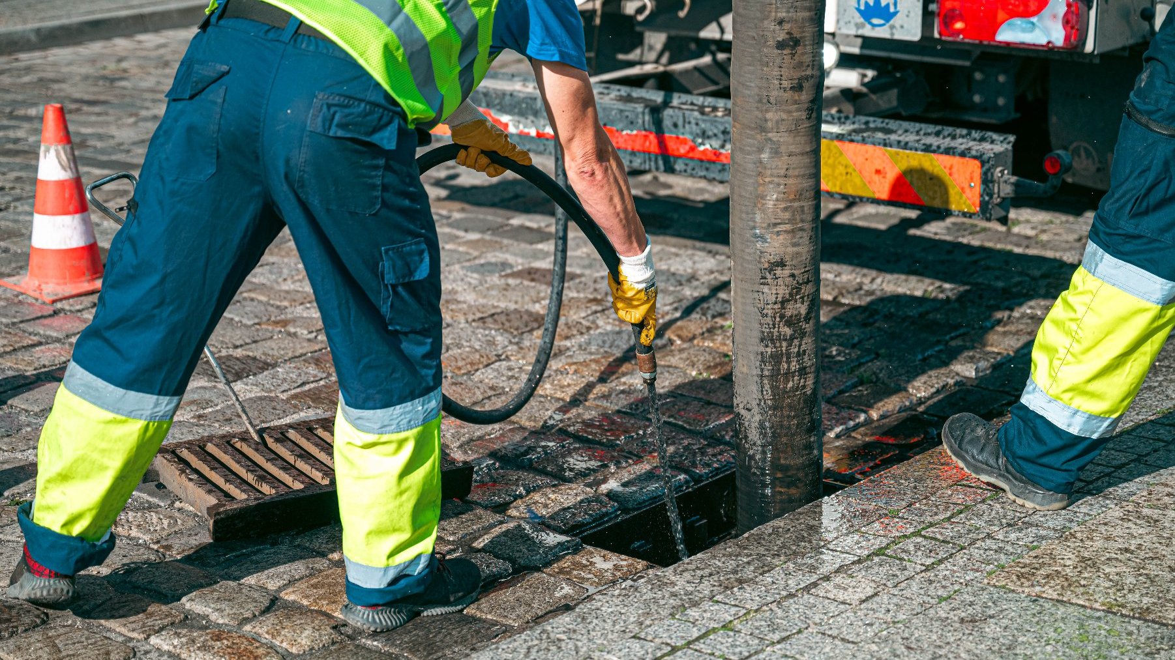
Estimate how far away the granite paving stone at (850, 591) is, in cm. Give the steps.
Edges: (810, 591), (881, 588)
True span ≈ 15.4 cm
Apparent span = √((881 - 810)² + (591 - 588)²) = 71 px
Focal length ≈ 1270 px
Depth = focal length · true span / apparent span = 1270 · 15.4 / 71 = 275.5 cm
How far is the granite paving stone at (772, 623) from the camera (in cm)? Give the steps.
Edges: (739, 630), (791, 601)
True span ≈ 12.2 cm
Apparent span = √((791 - 739)² + (630 - 601)²) = 60 px
Depth = focal length · true span / apparent span = 1270 · 12.2 / 60 = 258.2 cm
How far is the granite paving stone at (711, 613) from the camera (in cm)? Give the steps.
Edges: (675, 617), (747, 609)
True span ≈ 15.2 cm
Apparent span = √((747 - 675)² + (617 - 609)²) = 72 px
Depth = focal length · true span / apparent span = 1270 · 15.2 / 72 = 268.1 cm
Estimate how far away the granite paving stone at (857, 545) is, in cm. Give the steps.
Edges: (828, 547), (893, 539)
True span ≈ 15.5 cm
Apparent span = √((893 - 828)² + (547 - 539)²) = 65 px
Depth = focal length · true span / apparent span = 1270 · 15.5 / 65 = 302.8 cm
